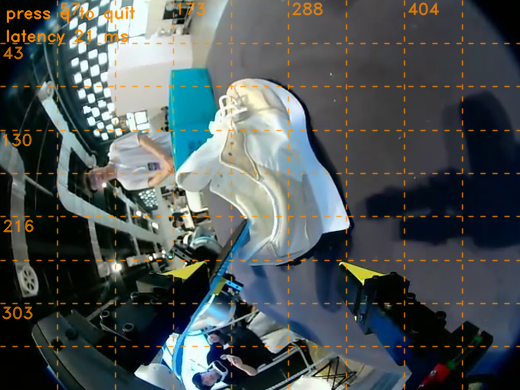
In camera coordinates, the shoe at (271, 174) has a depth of 17 centimetres.
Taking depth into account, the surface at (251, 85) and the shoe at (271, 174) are 14 centimetres apart.
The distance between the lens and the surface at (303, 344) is 197 centimetres.
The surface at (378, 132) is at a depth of 13 centimetres.
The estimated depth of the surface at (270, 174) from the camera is 17 centimetres.
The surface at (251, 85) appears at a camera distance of 22 centimetres.
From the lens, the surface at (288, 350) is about 188 centimetres away.
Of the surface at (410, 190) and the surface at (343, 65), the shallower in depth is the surface at (410, 190).
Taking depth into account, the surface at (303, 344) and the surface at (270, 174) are 297 centimetres apart.
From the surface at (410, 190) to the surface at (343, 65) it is 14 centimetres.
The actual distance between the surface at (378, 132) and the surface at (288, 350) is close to 292 centimetres.
